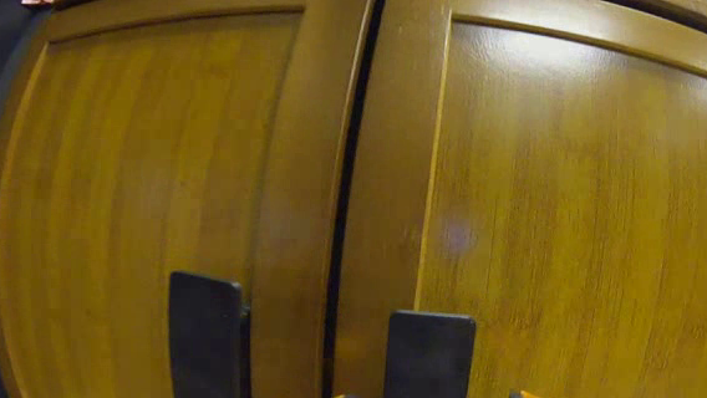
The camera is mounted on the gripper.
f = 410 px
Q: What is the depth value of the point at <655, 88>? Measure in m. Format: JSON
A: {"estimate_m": 0.148}
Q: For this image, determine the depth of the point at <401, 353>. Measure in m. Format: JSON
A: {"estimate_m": 0.131}
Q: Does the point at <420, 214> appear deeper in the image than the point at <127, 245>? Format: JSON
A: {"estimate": false}
